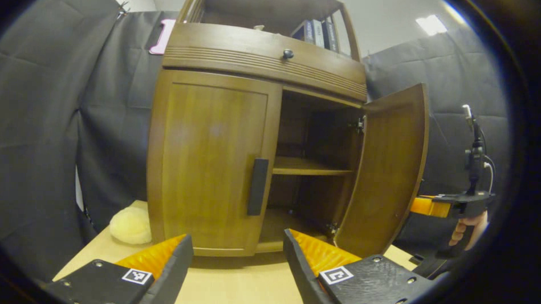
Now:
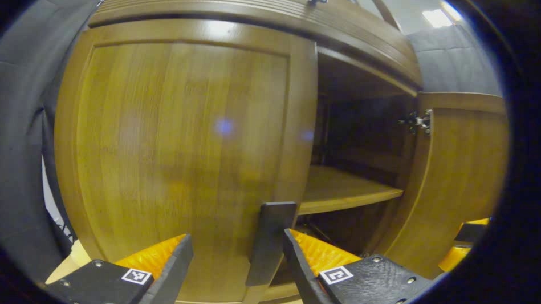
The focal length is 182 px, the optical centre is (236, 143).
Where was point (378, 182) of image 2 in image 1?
[337, 166]
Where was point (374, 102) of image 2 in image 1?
[337, 112]
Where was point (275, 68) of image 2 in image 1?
[259, 102]
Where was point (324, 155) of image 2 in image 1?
[305, 150]
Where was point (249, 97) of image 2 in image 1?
[248, 115]
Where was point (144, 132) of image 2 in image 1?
[205, 128]
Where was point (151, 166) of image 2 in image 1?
[207, 143]
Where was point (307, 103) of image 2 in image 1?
[275, 117]
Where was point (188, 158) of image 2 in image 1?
[223, 140]
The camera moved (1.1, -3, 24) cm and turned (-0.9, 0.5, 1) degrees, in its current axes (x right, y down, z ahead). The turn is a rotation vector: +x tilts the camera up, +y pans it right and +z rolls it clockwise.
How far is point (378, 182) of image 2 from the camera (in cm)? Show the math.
Match in image 1: (337, 166)
Lens distortion: too large to triangulate
Depth by eye ≈ 32.6 cm
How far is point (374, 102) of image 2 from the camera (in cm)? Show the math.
Match in image 1: (337, 112)
Lens distortion: too large to triangulate
Depth by eye ≈ 36.1 cm
